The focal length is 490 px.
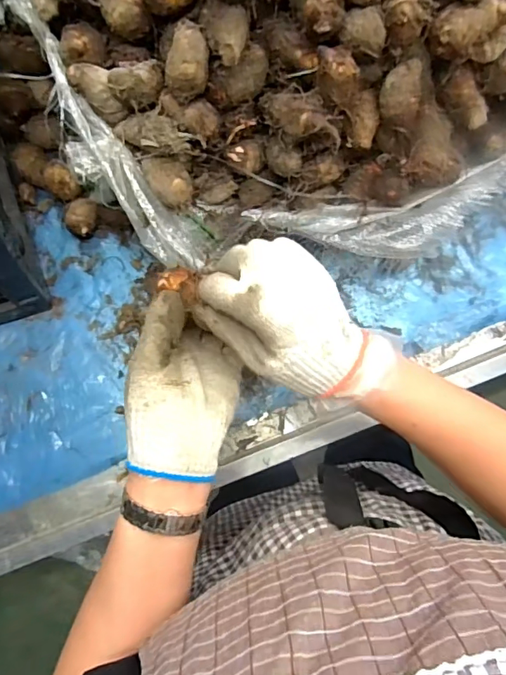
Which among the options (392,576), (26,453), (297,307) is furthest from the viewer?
(26,453)

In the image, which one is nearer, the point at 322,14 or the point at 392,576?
the point at 392,576

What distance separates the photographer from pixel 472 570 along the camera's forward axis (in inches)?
10.35

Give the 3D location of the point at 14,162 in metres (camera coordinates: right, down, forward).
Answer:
(-0.270, -0.199, 0.551)

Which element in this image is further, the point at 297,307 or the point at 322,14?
the point at 322,14

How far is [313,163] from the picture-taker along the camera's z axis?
463 millimetres

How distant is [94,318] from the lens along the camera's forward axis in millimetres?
560

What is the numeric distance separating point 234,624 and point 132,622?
111 mm

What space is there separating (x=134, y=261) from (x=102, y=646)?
38.3 cm

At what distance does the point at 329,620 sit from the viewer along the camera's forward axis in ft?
0.82

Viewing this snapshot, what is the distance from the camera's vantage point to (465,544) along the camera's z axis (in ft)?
0.96

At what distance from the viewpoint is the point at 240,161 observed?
459 mm

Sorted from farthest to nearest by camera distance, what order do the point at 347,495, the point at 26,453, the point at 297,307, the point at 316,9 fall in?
1. the point at 26,453
2. the point at 347,495
3. the point at 316,9
4. the point at 297,307

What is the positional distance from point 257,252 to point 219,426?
130 mm

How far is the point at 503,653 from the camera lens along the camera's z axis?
21.1 centimetres

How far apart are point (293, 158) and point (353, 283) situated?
0.18 meters

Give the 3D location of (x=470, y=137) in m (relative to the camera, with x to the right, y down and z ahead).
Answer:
(0.220, -0.202, 0.492)

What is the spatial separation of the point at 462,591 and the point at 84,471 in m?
0.42

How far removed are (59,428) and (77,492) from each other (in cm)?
7.4

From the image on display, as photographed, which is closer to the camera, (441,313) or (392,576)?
(392,576)

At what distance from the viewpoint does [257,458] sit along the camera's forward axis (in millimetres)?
523

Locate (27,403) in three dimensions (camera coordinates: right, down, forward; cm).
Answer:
(-25.6, 7.4, 55.2)

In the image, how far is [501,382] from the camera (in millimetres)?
1314
